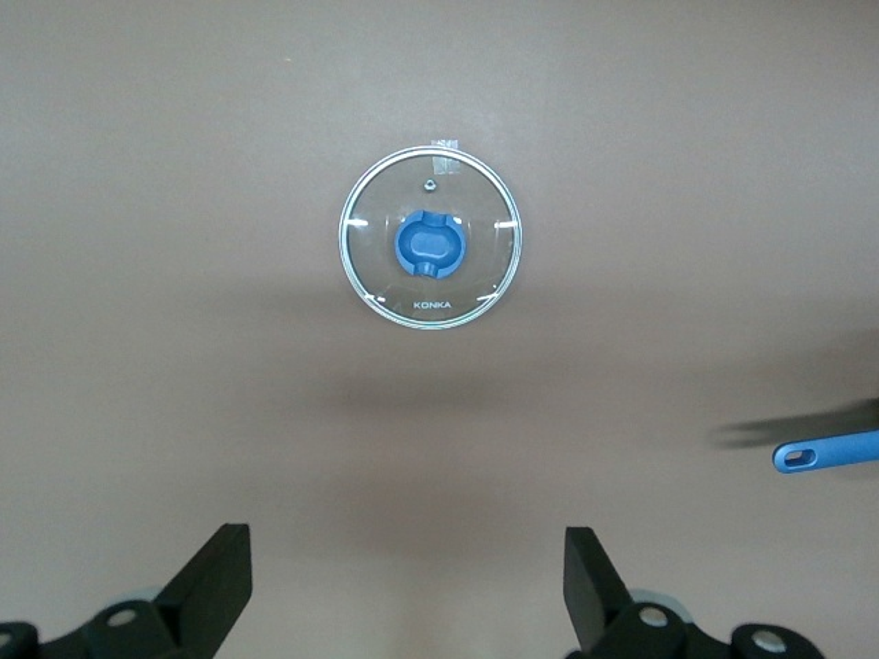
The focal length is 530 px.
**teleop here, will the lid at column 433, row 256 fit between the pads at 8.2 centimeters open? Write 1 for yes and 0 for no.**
0

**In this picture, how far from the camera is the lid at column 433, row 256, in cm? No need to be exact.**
It's about 48 centimeters away.

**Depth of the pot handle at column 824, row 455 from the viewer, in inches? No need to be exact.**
It's 18 inches away.

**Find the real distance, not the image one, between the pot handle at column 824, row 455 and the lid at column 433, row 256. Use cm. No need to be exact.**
39 centimeters

